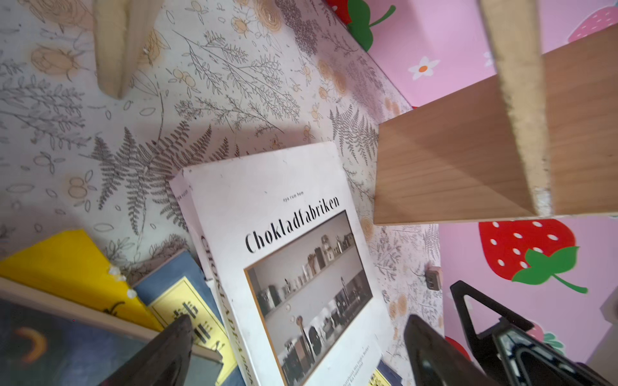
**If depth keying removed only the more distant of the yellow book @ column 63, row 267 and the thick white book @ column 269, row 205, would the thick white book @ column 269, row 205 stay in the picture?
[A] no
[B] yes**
A

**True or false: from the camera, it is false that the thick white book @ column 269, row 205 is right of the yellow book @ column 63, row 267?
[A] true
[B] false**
B

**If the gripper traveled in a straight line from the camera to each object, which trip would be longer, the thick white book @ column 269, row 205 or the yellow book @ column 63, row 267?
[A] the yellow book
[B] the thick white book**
B

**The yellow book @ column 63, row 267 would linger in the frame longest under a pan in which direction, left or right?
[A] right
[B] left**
B

